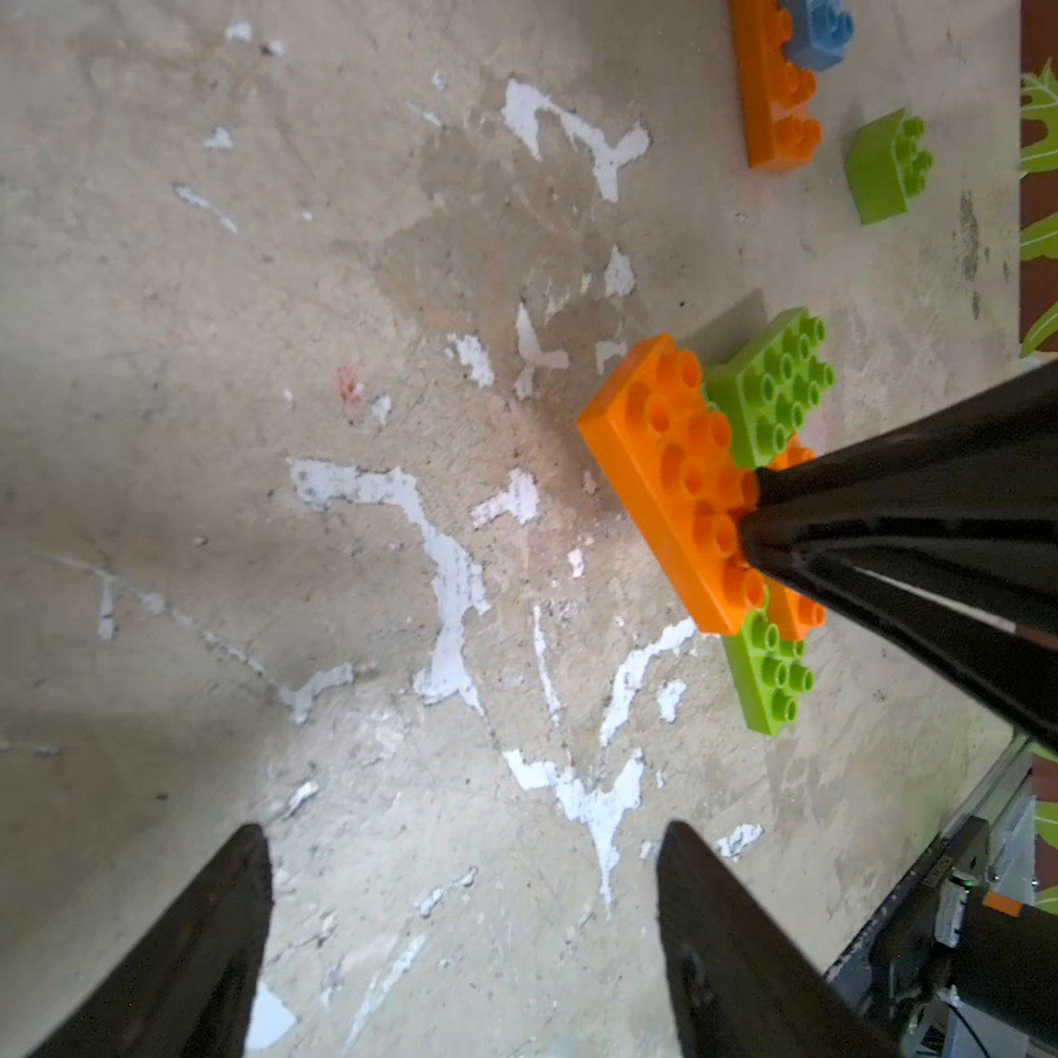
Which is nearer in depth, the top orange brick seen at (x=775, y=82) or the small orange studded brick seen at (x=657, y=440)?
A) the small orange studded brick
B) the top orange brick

A

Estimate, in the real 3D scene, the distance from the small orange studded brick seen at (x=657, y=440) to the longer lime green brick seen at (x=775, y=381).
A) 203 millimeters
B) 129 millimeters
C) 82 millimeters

C

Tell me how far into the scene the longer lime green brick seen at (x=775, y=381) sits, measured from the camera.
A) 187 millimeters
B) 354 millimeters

A

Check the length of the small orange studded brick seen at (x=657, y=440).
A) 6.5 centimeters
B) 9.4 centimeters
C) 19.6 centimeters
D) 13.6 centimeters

A

